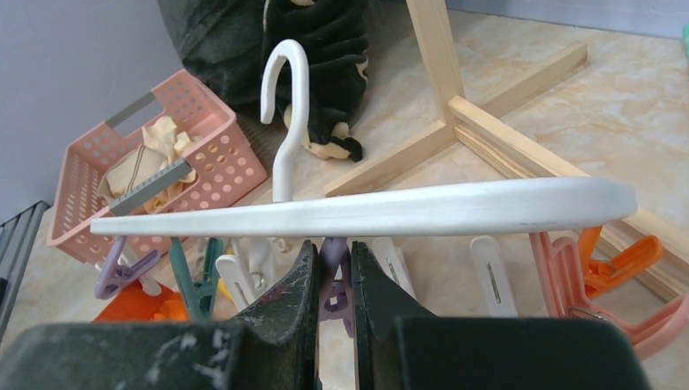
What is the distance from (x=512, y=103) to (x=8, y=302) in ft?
2.046

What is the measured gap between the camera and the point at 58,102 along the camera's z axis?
0.622m

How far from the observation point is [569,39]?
15.36 inches

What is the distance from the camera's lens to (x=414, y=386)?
0.100 feet

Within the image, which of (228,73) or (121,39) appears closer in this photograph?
(228,73)

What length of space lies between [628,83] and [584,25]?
13.1cm

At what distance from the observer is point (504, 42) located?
1.430 ft

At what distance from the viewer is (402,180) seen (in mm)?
343

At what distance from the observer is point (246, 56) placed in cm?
40.9

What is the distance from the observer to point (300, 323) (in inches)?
2.80

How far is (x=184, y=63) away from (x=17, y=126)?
1.169ft

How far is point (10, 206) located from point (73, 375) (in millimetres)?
852

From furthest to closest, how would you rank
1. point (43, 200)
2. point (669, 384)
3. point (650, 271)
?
point (43, 200), point (650, 271), point (669, 384)

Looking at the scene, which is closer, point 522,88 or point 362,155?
point 522,88

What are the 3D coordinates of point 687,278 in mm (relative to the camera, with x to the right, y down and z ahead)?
(163, 40, 174)

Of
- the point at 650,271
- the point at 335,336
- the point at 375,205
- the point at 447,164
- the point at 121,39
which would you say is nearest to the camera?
the point at 375,205

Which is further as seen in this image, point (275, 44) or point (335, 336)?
point (275, 44)

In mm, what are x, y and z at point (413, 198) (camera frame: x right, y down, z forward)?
(18, 1, 100)

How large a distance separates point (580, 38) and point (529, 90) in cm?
10.8

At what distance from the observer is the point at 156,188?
36.0 centimetres

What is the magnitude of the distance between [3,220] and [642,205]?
0.907m

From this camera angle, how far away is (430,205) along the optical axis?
0.097 meters

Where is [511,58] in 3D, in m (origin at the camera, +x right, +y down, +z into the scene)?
(0.182, -0.149, 0.407)
